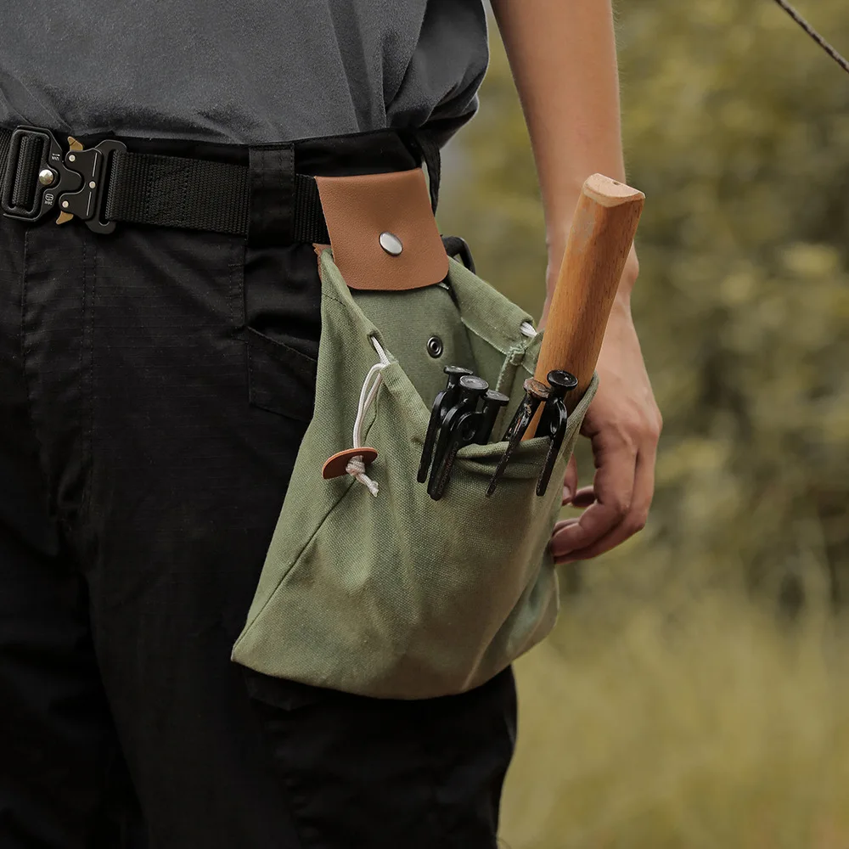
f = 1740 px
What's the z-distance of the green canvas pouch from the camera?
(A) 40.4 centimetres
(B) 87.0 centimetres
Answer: (B)
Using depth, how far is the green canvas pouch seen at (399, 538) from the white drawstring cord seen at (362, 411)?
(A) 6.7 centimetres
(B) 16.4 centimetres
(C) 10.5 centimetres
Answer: (A)
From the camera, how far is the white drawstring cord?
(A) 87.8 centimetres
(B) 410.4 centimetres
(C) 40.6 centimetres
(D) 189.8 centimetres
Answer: (A)
